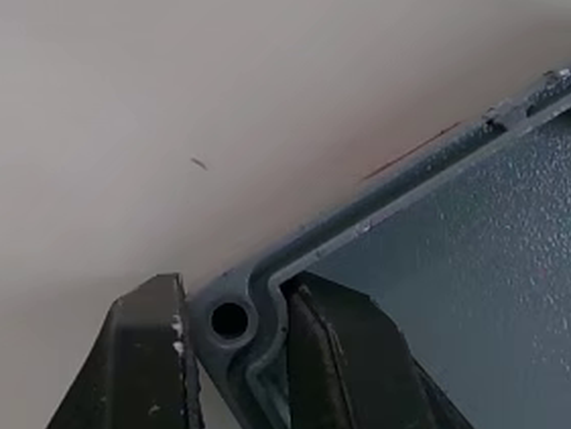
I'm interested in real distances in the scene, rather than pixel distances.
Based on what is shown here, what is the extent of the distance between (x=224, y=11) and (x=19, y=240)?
4.1 centimetres

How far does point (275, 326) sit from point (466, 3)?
5.3 cm

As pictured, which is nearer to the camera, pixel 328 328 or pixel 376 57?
pixel 328 328

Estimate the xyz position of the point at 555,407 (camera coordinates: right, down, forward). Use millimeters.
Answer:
(33, 24, 106)

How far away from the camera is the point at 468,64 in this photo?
0.371 feet

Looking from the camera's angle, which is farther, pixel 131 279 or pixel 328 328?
pixel 131 279

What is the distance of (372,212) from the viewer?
0.299 ft

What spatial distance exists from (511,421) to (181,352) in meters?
0.049

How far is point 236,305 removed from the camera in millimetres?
90

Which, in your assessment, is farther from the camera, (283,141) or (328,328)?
(283,141)

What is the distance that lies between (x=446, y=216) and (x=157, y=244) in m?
0.037

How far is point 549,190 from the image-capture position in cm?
10.4

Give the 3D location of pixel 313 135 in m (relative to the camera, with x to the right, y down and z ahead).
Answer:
(0.004, -0.011, 0.110)

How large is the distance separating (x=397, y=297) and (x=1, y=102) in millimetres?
58

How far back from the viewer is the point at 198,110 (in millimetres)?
108

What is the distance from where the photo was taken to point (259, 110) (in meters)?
0.109

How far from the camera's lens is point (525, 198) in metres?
0.103

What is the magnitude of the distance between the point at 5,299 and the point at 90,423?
41 millimetres

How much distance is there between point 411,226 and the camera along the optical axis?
4.02 inches

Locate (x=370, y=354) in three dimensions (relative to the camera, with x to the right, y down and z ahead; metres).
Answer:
(0.008, 0.013, 0.078)

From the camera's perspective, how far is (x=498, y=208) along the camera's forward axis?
0.103 meters
